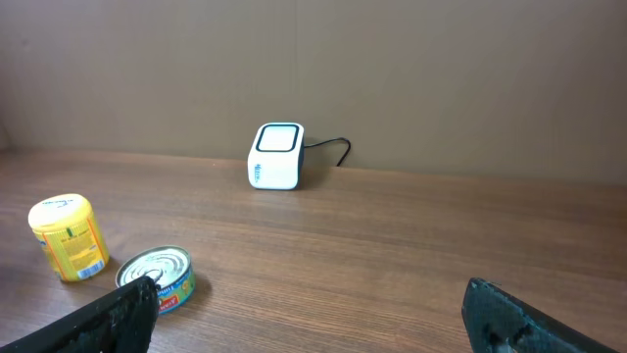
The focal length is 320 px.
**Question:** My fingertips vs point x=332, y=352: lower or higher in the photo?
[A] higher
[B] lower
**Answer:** [A] higher

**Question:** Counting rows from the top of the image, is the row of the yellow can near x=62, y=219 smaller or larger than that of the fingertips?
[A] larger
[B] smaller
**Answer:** [B] smaller

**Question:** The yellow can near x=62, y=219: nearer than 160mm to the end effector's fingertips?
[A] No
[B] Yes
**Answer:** [A] No

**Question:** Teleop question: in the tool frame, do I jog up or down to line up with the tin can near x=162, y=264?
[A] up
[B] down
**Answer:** [B] down

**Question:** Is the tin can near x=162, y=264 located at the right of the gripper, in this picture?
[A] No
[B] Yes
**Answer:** [A] No

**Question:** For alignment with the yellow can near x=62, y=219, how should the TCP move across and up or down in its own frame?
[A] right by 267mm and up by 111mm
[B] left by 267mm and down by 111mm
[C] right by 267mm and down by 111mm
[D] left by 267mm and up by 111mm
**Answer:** [B] left by 267mm and down by 111mm

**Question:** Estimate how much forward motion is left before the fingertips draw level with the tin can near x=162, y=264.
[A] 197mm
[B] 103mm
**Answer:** [A] 197mm

